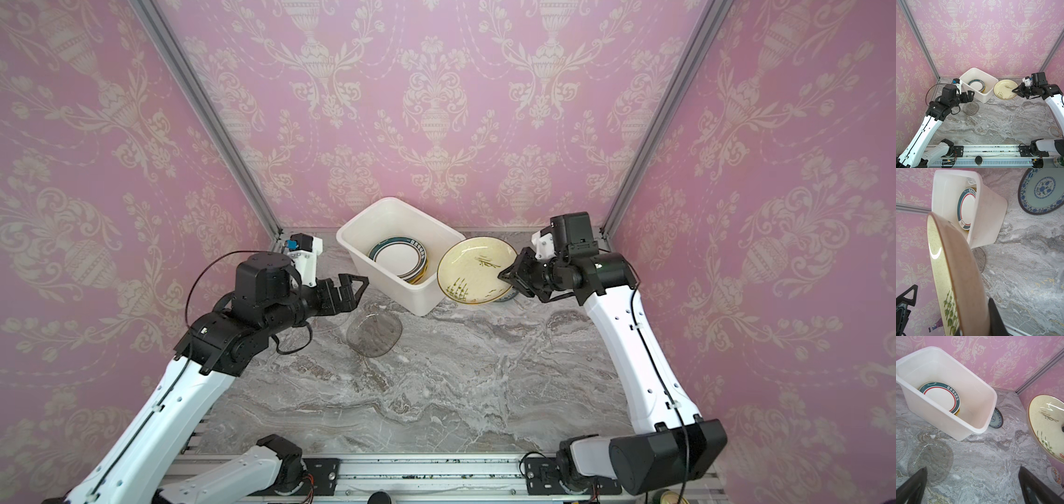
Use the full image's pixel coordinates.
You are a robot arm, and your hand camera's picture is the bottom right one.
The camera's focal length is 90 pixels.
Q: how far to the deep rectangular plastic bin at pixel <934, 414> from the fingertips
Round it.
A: around 28 centimetres
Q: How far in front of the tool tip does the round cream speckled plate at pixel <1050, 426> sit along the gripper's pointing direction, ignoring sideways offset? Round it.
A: around 16 centimetres
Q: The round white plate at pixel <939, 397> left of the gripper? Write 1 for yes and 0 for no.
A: 1
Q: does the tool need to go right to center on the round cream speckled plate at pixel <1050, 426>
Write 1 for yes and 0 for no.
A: 1
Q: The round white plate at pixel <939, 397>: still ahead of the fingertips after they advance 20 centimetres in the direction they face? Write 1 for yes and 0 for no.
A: 1
